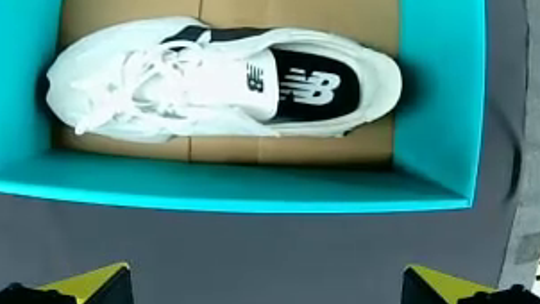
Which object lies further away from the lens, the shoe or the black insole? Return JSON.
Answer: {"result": "black insole"}
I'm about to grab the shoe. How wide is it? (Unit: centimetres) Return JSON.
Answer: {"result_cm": 7.9}
